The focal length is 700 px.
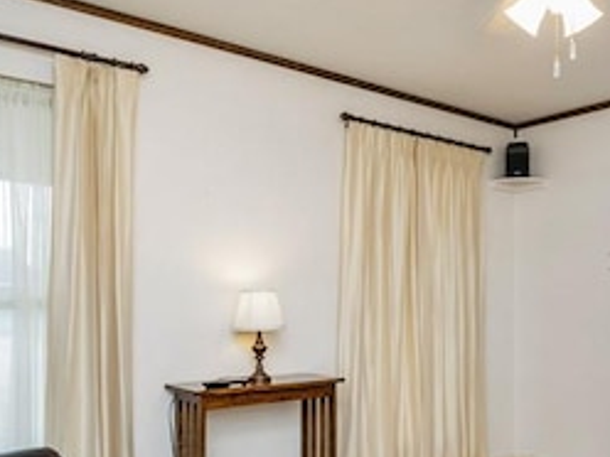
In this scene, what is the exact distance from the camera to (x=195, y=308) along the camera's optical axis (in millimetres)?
3680

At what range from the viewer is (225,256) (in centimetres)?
381

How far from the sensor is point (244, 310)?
3593 mm

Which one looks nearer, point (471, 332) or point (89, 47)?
point (89, 47)

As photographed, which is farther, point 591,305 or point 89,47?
point 591,305

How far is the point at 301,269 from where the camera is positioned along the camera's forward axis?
161 inches

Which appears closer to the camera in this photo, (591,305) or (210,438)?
(210,438)

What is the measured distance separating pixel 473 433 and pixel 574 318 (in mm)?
1060

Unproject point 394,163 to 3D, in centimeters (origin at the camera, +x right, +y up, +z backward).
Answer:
(59, 41, -449)

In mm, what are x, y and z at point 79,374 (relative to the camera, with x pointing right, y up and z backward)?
(-990, -663, -3226)

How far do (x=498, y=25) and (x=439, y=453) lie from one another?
8.76 feet

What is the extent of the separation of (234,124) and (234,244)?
65 cm

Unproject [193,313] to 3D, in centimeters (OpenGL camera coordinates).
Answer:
(-56, -44, -367)

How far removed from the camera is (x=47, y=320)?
10.6ft

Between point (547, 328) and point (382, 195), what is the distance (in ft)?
5.25

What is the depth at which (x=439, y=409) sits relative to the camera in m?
4.50

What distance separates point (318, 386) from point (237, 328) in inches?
20.4

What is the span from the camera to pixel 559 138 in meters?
4.92

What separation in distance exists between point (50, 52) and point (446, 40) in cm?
190

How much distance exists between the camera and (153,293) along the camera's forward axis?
355 cm

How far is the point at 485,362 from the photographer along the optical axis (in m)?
4.83
